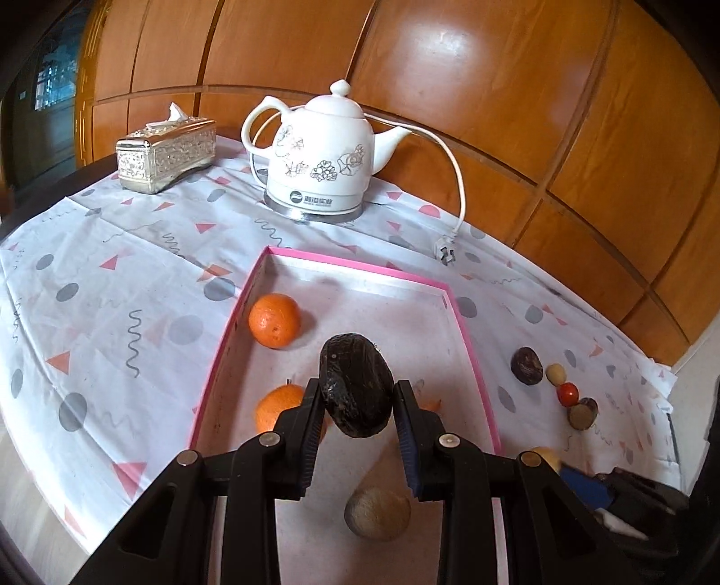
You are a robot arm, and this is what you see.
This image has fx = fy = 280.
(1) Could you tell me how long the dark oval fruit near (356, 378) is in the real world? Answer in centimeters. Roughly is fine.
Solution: 4 centimeters.
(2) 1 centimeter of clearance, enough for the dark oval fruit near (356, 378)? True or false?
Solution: False.
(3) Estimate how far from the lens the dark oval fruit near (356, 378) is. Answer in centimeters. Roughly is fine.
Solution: 10 centimeters.
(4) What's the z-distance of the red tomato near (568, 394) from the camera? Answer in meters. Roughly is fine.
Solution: 0.25 meters.
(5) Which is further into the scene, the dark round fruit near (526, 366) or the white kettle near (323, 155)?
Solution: The white kettle.
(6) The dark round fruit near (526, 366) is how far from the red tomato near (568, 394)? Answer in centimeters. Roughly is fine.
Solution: 8 centimeters.
